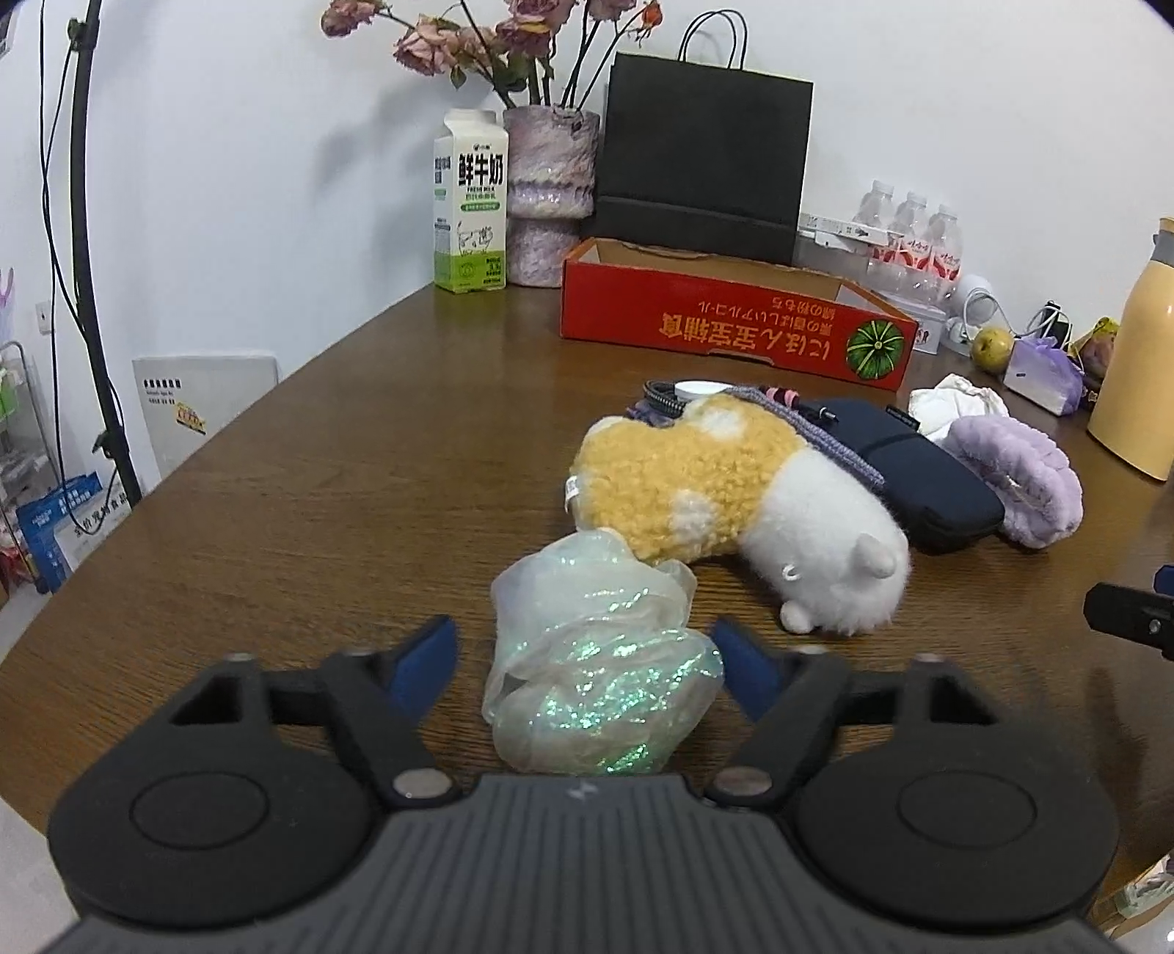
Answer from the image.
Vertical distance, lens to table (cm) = 13.9
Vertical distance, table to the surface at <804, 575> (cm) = 2.5
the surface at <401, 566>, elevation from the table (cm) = 0.0
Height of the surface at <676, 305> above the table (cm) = 4.4
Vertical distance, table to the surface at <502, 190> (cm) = 12.8
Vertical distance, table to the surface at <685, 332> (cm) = 2.1
